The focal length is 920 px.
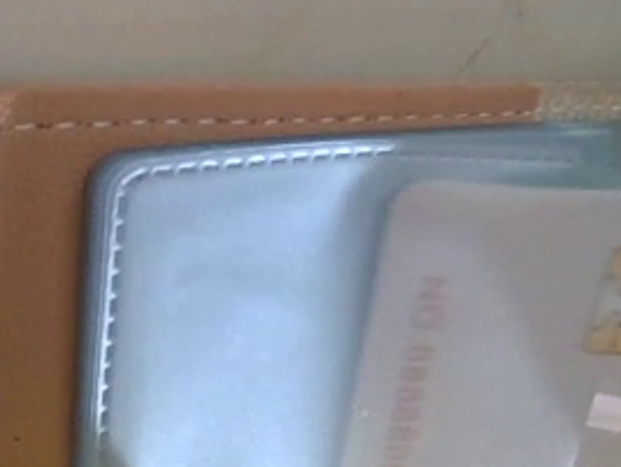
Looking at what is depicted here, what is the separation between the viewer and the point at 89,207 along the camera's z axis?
0.231ft

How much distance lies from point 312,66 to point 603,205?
1.25 inches

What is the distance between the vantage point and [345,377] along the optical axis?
0.305ft

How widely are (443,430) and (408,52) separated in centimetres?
4.0

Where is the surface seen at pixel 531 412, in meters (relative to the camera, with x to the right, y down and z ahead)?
(0.023, 0.019, 0.102)

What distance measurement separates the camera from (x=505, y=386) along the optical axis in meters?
0.100

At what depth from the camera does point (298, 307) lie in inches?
3.39

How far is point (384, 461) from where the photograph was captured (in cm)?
9.9

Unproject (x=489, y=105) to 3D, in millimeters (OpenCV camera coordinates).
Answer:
(18, -13, 97)

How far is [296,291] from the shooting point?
85 mm

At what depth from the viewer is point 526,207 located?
0.094 metres

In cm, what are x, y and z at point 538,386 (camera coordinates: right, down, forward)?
(2.4, 1.6, 10.1)

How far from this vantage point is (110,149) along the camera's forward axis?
0.232 ft

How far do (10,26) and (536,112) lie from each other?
2.24 inches

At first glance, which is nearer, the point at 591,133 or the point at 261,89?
the point at 261,89

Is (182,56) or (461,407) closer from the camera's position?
(182,56)

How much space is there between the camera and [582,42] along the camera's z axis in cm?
11.2

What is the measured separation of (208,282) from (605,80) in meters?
0.062

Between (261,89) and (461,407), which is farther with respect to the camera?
(461,407)

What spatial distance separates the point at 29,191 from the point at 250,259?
21 mm
